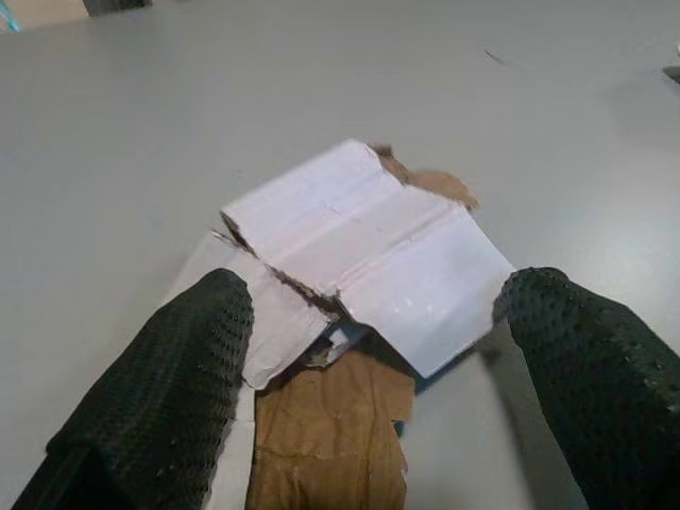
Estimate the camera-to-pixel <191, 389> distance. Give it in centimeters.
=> 6.7 cm.
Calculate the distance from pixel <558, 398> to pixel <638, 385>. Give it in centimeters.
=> The distance is about 1.9 cm.
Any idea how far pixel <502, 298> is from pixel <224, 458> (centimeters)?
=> approx 7.3 cm
